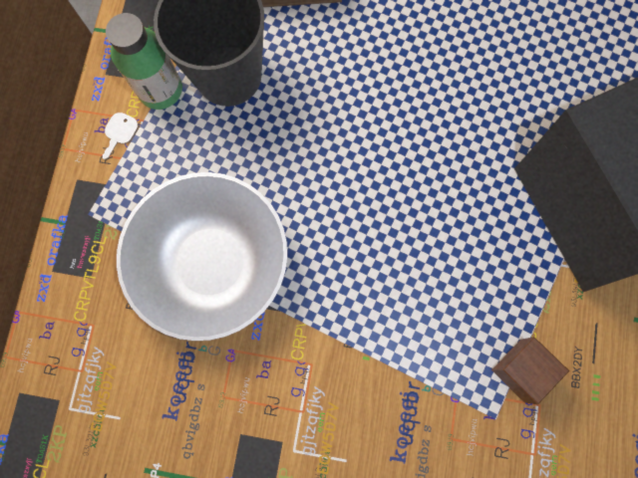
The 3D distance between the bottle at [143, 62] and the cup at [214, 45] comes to 3.9 inches.
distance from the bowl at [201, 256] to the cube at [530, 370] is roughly 11.6 inches
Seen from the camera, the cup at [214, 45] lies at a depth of 23.3 inches.
